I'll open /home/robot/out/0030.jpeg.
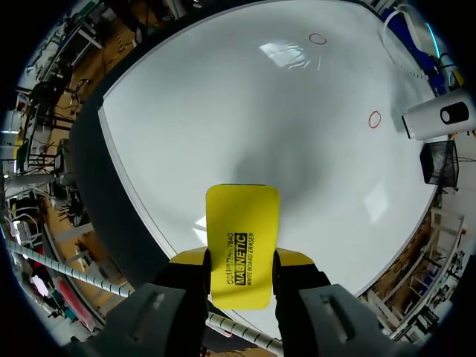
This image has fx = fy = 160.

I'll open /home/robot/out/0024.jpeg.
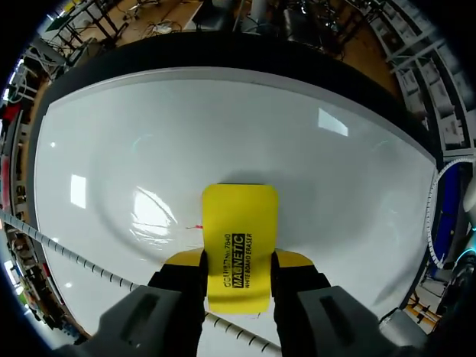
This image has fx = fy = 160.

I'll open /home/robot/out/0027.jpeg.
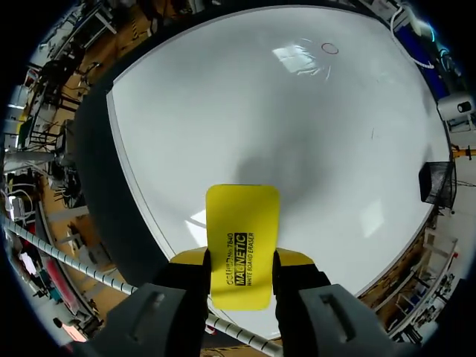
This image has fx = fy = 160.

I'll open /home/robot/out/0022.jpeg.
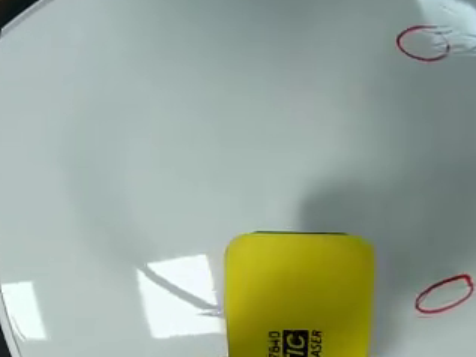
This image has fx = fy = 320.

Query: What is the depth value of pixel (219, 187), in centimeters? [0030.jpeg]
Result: Roughly 9.5 cm.
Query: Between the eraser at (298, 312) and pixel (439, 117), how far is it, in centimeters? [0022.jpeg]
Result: Approximately 14.8 cm.
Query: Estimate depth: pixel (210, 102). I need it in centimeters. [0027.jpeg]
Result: 17.3 cm, roughly.
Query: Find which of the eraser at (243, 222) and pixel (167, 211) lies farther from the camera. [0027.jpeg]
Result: Pixel (167, 211) is further away.
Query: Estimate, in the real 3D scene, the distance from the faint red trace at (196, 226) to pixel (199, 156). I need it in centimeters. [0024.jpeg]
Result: approx 5.7 cm
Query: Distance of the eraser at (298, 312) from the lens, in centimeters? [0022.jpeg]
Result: That's 8.8 cm.
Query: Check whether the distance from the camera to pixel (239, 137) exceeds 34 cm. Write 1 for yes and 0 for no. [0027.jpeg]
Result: 0
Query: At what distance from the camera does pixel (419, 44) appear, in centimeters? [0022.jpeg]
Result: Pixel (419, 44) sits about 16.7 cm away.
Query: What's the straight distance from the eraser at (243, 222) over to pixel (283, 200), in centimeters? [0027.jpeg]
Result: About 9.5 cm.
